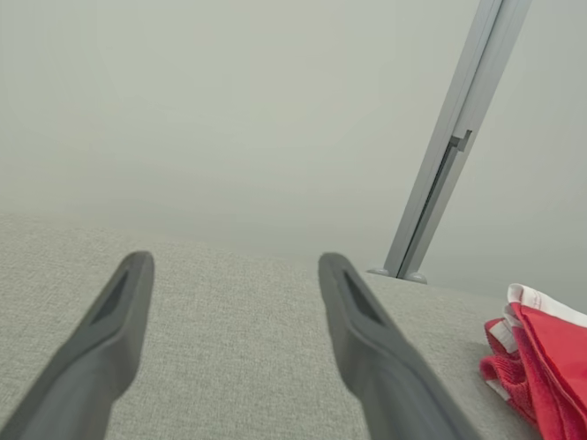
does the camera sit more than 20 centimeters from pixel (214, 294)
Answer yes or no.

Yes.

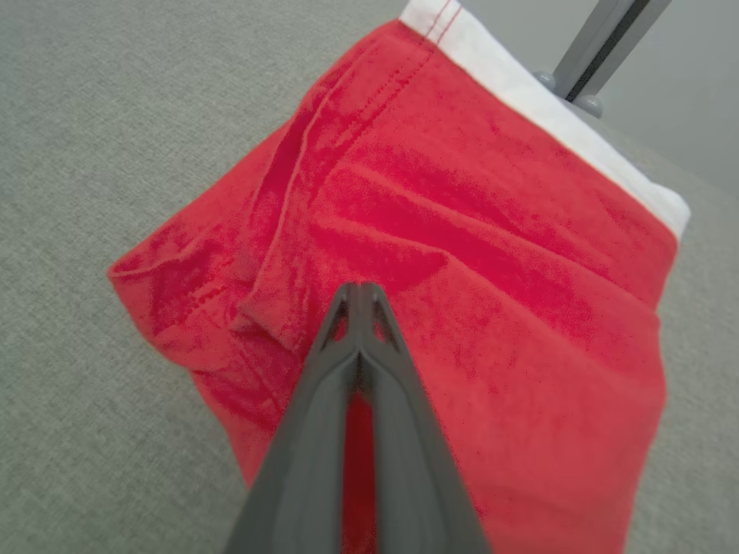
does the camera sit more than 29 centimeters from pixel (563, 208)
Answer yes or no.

No.

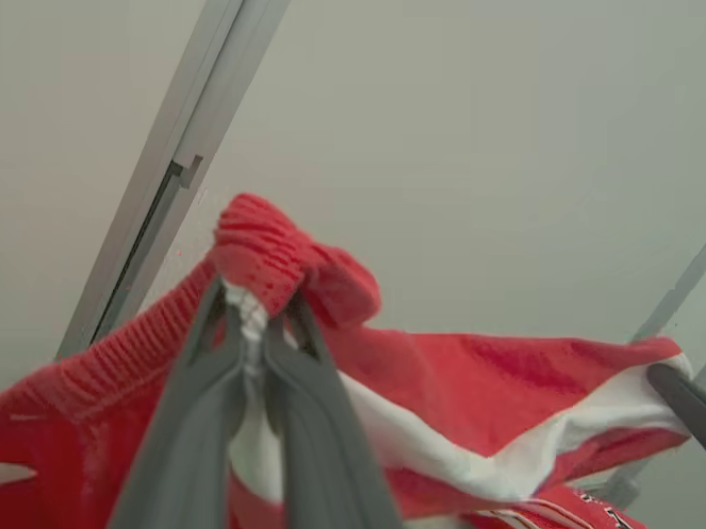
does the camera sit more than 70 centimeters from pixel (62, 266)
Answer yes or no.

No.

